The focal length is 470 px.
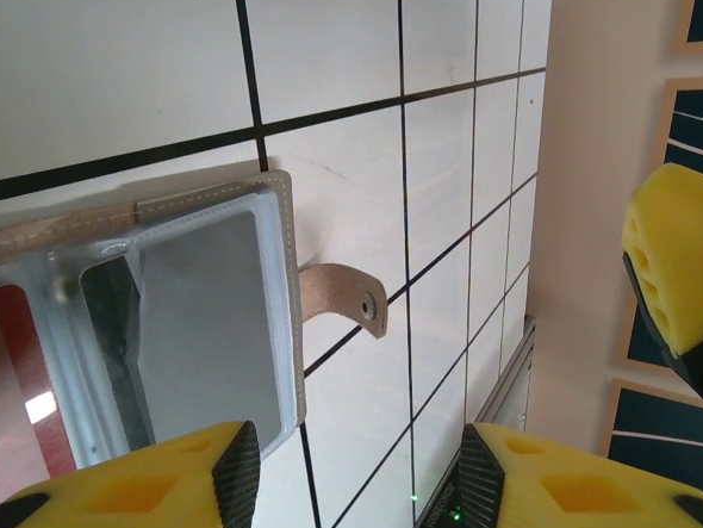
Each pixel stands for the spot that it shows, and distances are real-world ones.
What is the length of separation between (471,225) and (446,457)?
0.625ft

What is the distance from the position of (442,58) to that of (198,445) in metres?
0.242

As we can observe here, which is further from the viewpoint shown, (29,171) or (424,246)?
(424,246)

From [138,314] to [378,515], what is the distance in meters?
0.230

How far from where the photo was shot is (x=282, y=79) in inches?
6.27

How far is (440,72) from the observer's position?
0.259 metres

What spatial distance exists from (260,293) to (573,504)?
11.3 centimetres

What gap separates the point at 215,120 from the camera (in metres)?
0.139

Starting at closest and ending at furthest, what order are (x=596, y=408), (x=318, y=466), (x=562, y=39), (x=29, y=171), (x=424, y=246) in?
(x=29, y=171)
(x=318, y=466)
(x=424, y=246)
(x=562, y=39)
(x=596, y=408)

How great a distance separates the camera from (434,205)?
280 millimetres

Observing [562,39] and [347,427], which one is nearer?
[347,427]

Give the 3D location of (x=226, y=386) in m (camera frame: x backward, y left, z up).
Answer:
(-0.153, 0.041, -0.040)

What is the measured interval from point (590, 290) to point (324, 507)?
0.452 m

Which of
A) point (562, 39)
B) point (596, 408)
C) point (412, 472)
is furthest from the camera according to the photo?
point (596, 408)

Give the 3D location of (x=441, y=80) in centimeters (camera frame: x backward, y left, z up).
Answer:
(-26.2, -5.0, 10.2)

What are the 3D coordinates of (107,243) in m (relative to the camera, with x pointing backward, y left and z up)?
(-0.110, 0.057, 0.005)

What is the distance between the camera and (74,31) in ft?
0.339

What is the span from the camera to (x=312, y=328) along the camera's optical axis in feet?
0.647

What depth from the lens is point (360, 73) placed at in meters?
0.196

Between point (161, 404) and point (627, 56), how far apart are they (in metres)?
0.520

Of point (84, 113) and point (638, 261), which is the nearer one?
point (84, 113)

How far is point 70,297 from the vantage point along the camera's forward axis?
0.103 meters

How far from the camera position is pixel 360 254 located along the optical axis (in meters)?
0.219
